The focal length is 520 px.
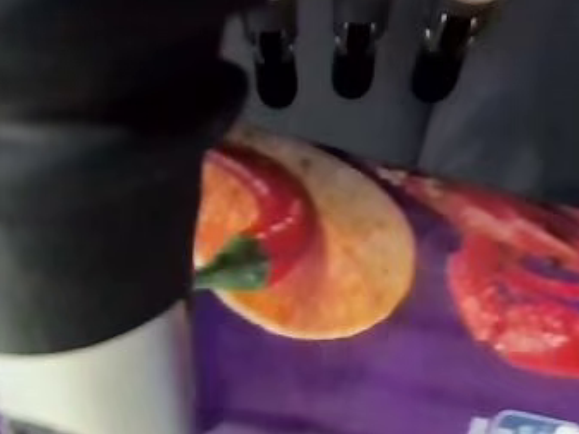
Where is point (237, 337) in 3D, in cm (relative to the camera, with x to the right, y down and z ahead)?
(-0.8, 1.9, 8.3)

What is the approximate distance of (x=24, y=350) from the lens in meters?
0.06

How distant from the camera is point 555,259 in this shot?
94mm

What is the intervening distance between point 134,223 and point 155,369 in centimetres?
2.2

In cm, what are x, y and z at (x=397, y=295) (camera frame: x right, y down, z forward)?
(1.8, 1.3, 9.0)

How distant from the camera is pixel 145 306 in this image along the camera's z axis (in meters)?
0.06

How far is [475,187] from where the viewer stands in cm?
10.0

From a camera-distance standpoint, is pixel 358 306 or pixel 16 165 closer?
pixel 16 165

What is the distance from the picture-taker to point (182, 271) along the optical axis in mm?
65

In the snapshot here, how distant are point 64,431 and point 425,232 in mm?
64

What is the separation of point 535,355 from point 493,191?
31mm

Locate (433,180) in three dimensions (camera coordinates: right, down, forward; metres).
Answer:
(0.027, -0.007, 0.097)

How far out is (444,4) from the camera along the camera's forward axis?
0.396 ft

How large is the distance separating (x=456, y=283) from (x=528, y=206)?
0.02 meters

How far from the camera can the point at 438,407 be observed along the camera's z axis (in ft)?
0.29

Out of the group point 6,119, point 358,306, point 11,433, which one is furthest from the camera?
point 358,306

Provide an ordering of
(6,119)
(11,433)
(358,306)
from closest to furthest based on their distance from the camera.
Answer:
1. (6,119)
2. (11,433)
3. (358,306)

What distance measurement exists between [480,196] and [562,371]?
33mm

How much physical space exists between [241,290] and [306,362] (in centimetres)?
1.6

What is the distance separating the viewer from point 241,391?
0.271 feet

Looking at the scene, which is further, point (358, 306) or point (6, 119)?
point (358, 306)

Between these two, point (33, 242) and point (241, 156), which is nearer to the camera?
point (33, 242)

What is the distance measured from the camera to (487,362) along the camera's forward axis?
3.56 inches
